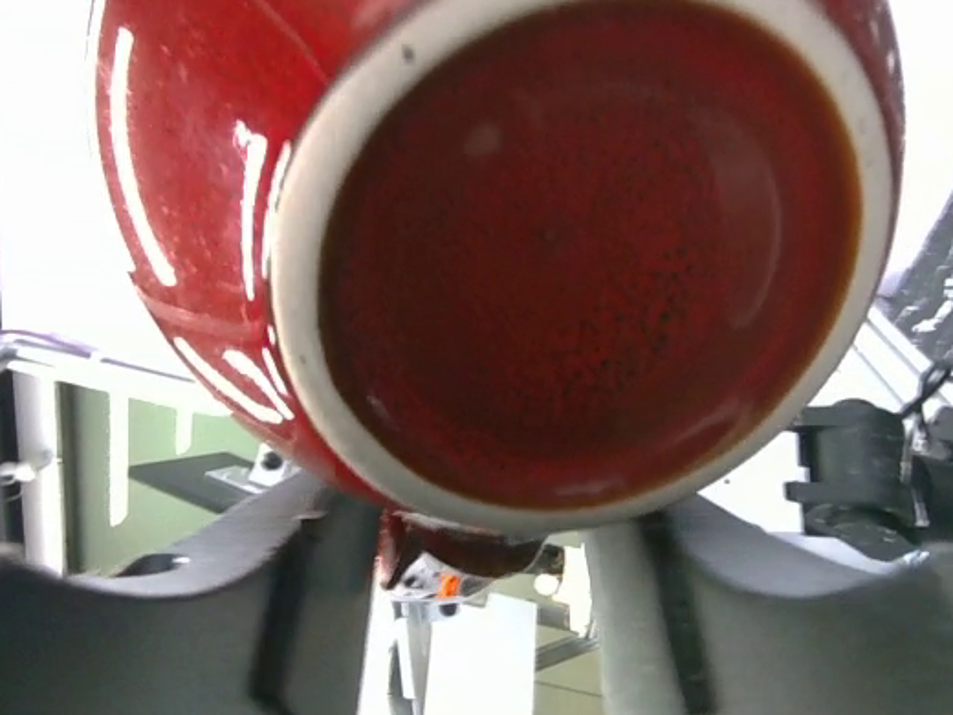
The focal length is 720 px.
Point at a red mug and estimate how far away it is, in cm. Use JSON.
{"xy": [504, 184], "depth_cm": 7.4}
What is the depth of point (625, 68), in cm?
6.9
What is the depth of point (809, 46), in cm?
6.6
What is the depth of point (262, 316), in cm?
7.3
